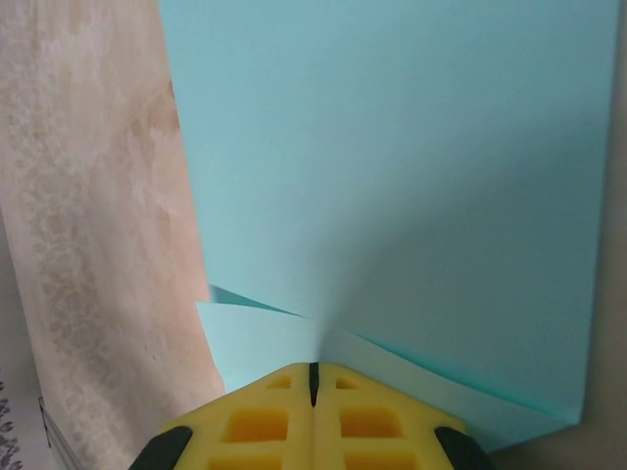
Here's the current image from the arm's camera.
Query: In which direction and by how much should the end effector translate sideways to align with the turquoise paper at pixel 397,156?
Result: Right: 0.6 in.
